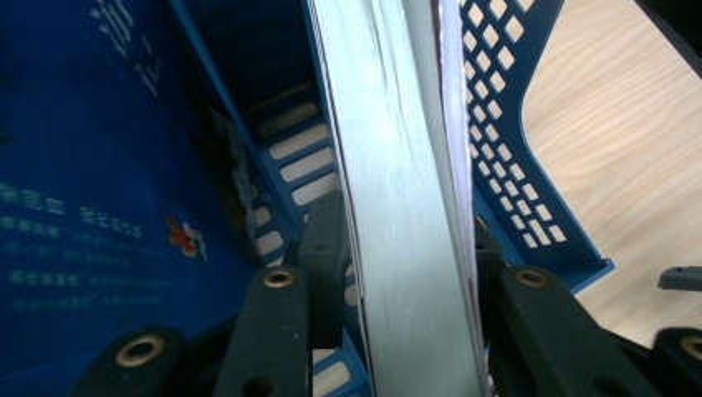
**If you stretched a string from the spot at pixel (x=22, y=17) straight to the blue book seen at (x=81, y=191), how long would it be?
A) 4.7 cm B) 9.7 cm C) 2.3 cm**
A

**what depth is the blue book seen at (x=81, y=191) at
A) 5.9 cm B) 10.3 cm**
B

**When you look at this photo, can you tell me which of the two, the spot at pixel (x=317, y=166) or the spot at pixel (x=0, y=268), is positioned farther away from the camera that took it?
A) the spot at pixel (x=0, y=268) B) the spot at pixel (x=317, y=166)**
B

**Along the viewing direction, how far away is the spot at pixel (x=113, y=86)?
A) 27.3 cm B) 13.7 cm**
B

